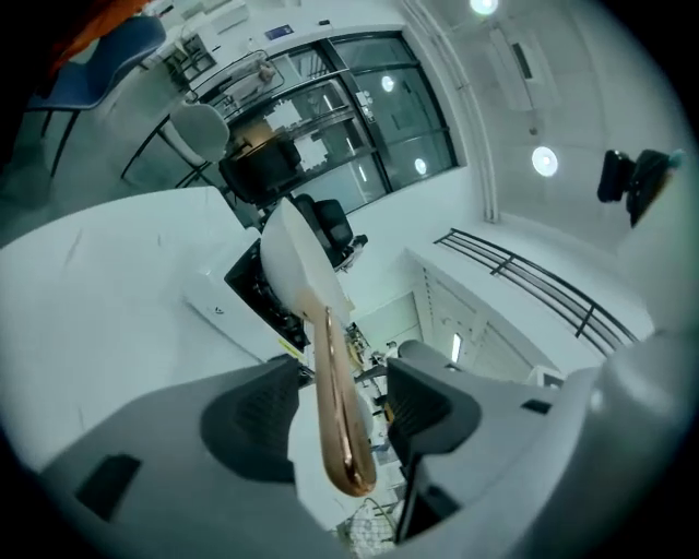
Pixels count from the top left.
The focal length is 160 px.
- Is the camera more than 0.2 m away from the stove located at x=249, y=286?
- Yes
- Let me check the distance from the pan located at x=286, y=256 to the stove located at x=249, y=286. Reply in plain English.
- The distance from the pan located at x=286, y=256 to the stove located at x=249, y=286 is 0.1 m.
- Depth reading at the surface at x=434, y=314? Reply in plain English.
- The surface at x=434, y=314 appears at a camera distance of 4.1 m.
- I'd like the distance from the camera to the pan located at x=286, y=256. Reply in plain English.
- The pan located at x=286, y=256 is at a depth of 0.2 m.
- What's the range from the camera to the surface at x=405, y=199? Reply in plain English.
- From the look of it, the surface at x=405, y=199 is 2.9 m from the camera.
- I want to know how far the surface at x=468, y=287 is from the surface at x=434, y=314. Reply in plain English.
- Between the surface at x=468, y=287 and the surface at x=434, y=314, the distance is 2.4 m.
